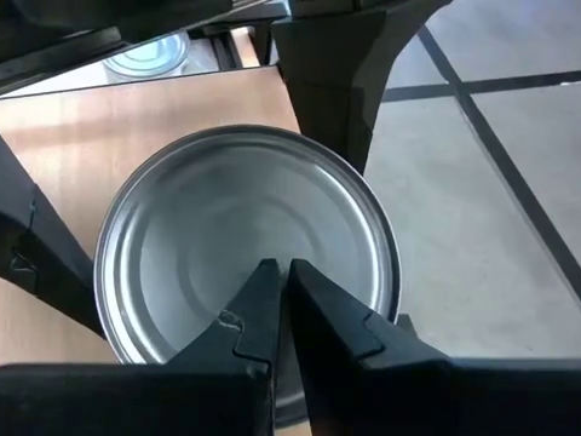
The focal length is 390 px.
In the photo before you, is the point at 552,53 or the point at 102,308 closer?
the point at 102,308

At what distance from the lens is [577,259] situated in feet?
4.43

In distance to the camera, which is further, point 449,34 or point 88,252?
point 449,34

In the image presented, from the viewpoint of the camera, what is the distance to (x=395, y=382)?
1.96 inches

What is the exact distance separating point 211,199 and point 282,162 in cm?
2.4

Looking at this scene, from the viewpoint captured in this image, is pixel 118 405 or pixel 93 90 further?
pixel 93 90

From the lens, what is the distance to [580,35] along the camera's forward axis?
199.8 cm

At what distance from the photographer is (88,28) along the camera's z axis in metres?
0.08

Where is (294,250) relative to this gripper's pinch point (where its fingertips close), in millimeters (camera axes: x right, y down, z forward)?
(0, -9, 5)

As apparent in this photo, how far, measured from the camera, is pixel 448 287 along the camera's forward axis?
1.23m

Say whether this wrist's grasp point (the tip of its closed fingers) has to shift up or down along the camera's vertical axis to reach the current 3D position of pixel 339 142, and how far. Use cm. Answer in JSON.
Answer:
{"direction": "up", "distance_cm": 4.3}

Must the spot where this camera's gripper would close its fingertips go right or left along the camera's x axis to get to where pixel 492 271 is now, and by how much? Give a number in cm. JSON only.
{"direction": "right", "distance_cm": 62.5}

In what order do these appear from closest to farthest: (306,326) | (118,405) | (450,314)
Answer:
(118,405)
(306,326)
(450,314)

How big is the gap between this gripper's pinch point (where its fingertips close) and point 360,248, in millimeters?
24

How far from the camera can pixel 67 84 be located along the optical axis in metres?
0.18

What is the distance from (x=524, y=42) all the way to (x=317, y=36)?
2.23 metres

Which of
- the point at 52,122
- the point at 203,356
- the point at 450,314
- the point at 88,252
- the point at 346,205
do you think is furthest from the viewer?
the point at 450,314

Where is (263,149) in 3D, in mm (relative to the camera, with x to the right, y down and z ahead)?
(-8, -20, 118)

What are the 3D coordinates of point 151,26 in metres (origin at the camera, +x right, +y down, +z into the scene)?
(-0.034, -0.047, 0.093)

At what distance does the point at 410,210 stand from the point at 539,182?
0.52 m

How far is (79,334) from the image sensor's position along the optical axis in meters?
0.13

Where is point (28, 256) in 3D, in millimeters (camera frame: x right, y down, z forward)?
(-67, 10, 94)

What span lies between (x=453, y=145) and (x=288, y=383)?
1.58 meters

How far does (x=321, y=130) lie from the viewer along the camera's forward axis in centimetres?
13.6

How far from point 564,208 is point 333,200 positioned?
1626 millimetres

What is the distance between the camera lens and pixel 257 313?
7.4 cm

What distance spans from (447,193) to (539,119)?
1.998 ft
